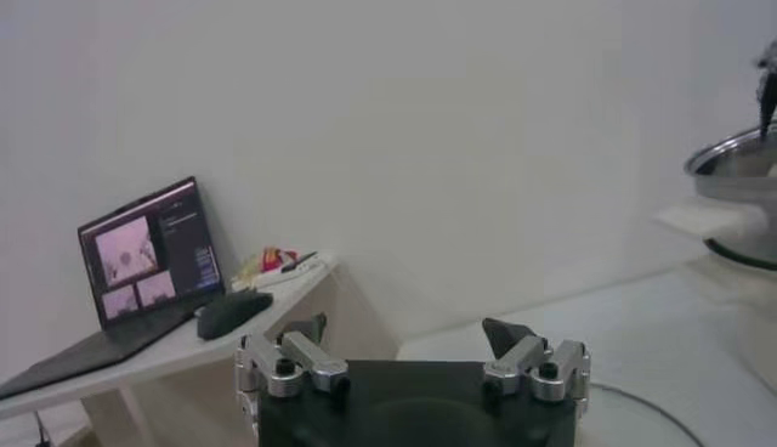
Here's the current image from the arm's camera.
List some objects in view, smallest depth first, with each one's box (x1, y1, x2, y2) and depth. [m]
- metal pot: [685, 121, 777, 271]; 0.415 m
- black computer mouse: [198, 290, 273, 340]; 0.518 m
- black laptop: [0, 177, 225, 398]; 0.873 m

